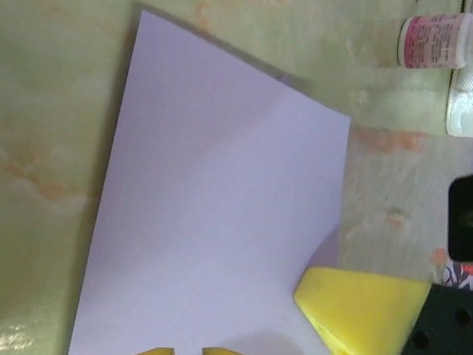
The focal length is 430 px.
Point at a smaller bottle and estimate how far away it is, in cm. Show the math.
Location: (467, 39)
Endpoints: (456, 14), (456, 67)
Size in the image = 67 - 14 = 53 px
Physical size ~ 2.8 cm
Depth = focal length * physical size / size in the image = 430 * 2.8 / 53 = 22.7 cm
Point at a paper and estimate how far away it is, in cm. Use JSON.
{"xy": [222, 187], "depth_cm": 14.5}
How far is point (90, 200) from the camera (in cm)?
10.6
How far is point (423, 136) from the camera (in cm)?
33.6
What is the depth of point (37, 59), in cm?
8.8
